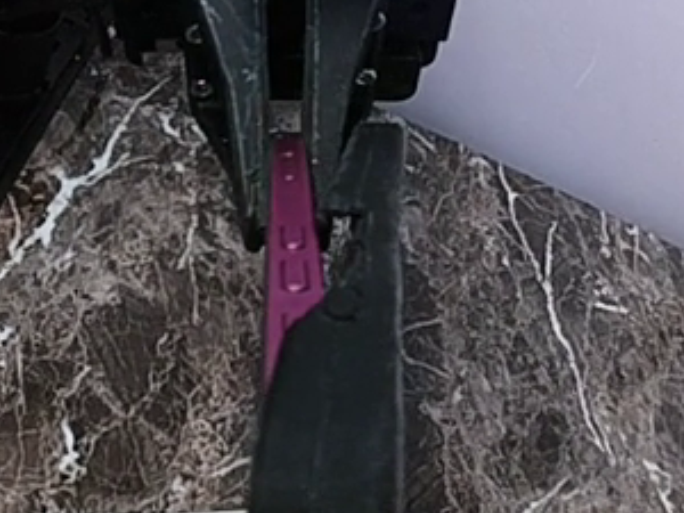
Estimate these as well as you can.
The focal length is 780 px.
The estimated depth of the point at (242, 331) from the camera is 44 cm.
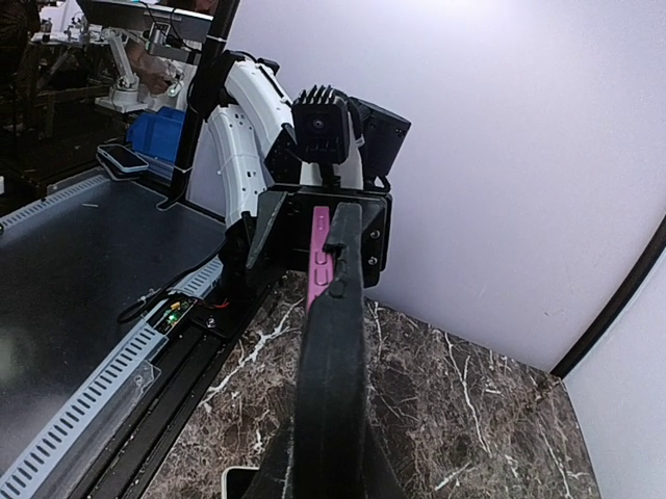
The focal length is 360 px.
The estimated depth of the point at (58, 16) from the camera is 210 cm.
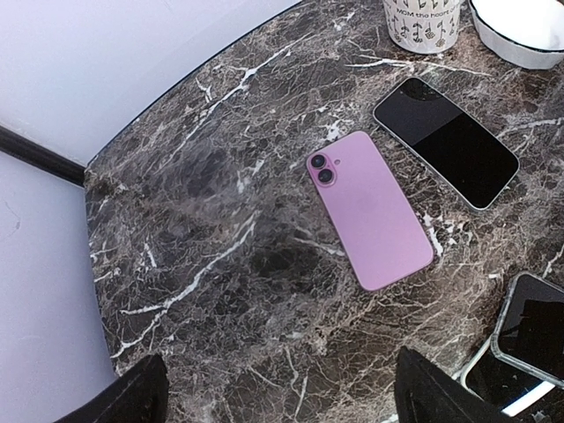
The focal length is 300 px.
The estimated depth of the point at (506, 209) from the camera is 21 cm.
